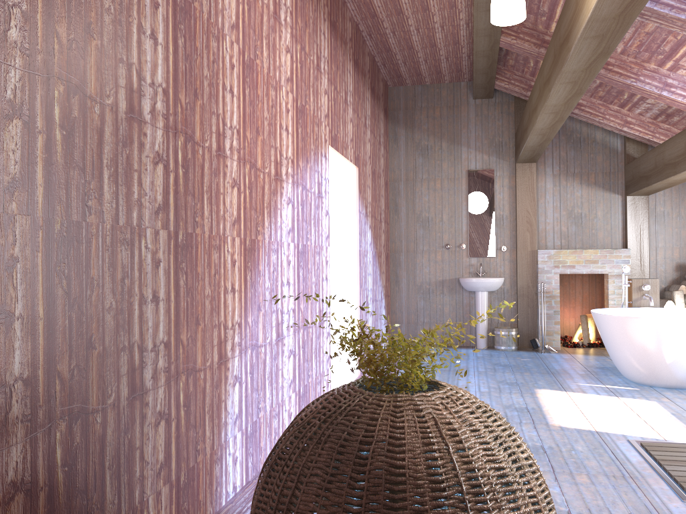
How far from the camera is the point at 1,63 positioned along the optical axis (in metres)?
1.53

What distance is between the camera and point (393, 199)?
8.35 meters

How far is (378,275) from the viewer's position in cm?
734

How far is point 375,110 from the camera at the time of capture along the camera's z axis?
7292mm

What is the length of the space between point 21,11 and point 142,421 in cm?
139

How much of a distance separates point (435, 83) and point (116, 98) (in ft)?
22.3

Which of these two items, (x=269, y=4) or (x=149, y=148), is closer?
(x=149, y=148)

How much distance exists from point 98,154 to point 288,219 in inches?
78.8

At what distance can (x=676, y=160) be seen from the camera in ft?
19.0

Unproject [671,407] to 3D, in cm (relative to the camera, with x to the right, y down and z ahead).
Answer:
(256, 118, 462)

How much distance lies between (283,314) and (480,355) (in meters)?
4.16

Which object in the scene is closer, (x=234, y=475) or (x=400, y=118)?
(x=234, y=475)

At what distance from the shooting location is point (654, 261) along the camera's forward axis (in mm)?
7647

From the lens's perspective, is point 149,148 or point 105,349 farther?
point 149,148

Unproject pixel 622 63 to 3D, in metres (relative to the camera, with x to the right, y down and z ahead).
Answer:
(2.67, -1.85, 5.66)

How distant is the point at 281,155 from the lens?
12.3 ft

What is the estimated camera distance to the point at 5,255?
60.5 inches

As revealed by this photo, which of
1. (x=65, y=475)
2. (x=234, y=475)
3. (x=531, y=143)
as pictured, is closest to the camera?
(x=65, y=475)

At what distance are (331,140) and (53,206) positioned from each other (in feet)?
11.5

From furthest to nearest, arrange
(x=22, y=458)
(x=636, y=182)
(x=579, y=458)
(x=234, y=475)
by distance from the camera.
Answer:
(x=636, y=182) → (x=579, y=458) → (x=234, y=475) → (x=22, y=458)

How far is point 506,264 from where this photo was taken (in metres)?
8.03

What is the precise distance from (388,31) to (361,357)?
5.34 metres

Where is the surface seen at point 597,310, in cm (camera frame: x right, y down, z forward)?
(260, 54, 608)
